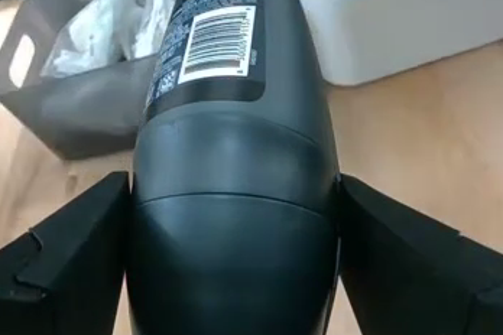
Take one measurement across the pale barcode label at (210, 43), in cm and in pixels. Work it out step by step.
Real size: about 1.4 cm
Edge pixels: (188, 41), (250, 48)
Apparent size = sqrt((250 - 188)^2 + (48 - 41)^2) = 62 px
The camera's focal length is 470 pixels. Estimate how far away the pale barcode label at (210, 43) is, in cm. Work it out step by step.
Distance from the camera = focal length * real size / apparent size = 470 * 1.4 / 62 = 10.6 cm
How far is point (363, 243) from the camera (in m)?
0.087
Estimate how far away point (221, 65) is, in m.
0.098
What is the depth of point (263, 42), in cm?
10.2
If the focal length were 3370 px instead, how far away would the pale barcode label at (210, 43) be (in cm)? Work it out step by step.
Distance from the camera = focal length * real size / apparent size = 3370 * 1.4 / 62 = 76.1 cm
